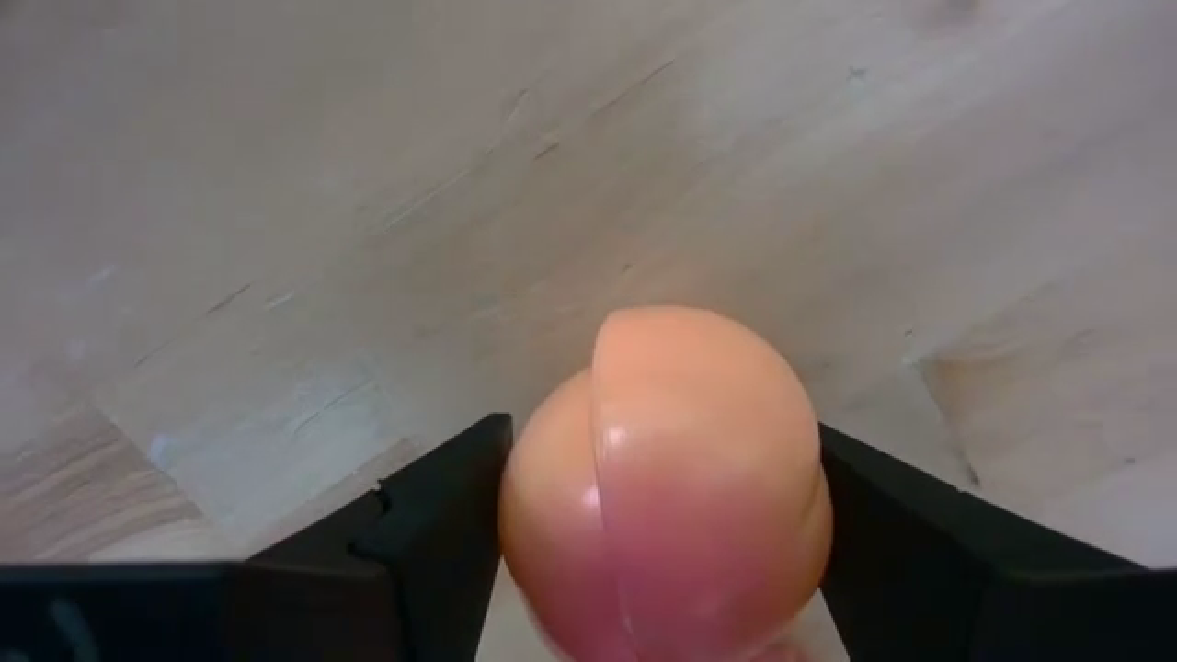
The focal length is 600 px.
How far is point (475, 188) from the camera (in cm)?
12.2
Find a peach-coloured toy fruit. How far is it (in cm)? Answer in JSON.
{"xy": [666, 482], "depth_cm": 7.7}
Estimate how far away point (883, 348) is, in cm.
13.6
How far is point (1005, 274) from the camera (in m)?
0.131
